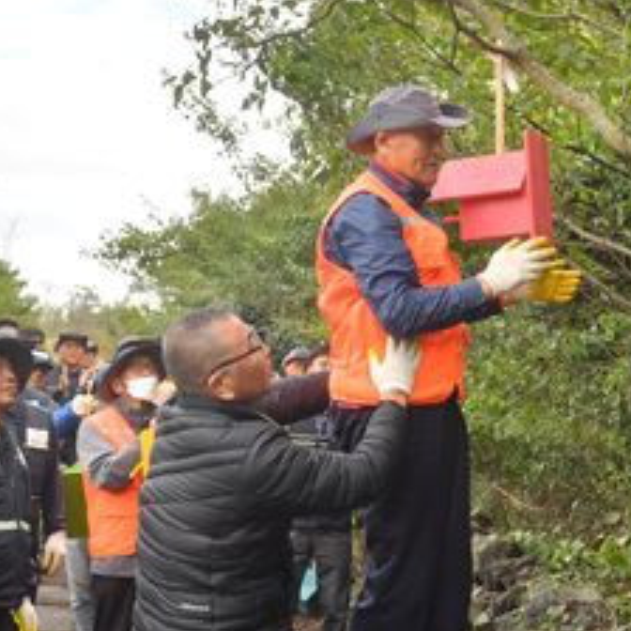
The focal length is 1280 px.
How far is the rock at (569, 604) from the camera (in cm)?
552.7
